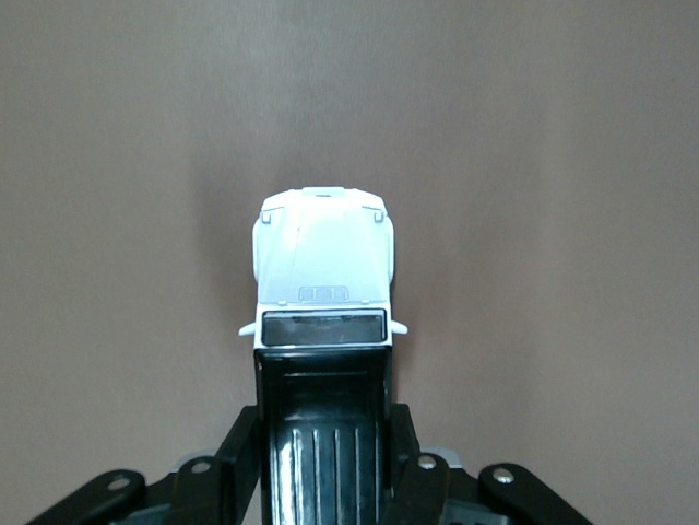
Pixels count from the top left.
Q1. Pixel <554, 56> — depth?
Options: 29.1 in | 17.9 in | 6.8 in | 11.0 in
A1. 6.8 in

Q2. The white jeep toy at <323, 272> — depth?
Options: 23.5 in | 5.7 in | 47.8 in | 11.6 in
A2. 5.7 in

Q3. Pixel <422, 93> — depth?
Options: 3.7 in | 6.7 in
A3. 6.7 in

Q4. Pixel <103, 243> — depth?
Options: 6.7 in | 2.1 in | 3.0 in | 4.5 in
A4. 6.7 in

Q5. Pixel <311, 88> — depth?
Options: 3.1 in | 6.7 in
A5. 6.7 in

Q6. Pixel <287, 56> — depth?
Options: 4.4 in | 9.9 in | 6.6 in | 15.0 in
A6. 6.6 in

